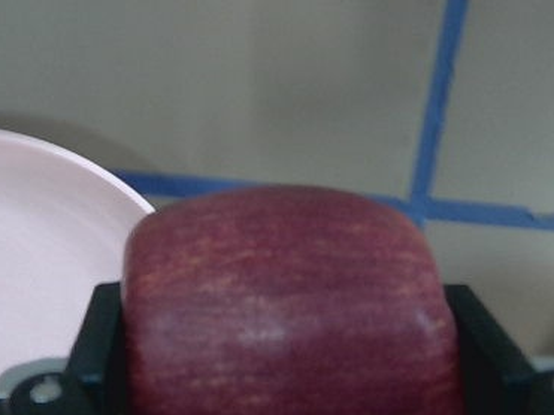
How far away from the viewer does the surface at x=378, y=363 sit? (Unit: inches) Reply in plain English. Answer: Its depth is about 5.1 inches.
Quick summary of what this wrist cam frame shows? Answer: A rounded, apple-like object sits between dark gripper fingers, with part of a round dish at the left and a taped surface behind.
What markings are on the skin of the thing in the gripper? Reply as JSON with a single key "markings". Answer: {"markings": "paler streaks and small specks"}
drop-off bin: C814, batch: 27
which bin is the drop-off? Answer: C814
How far do you reckon the surface at x=88, y=278 is from the apple @ x=288, y=342? (Unit: inches) Reply in plain English. Answer: Around 6.7 inches.
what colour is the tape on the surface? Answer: Blue
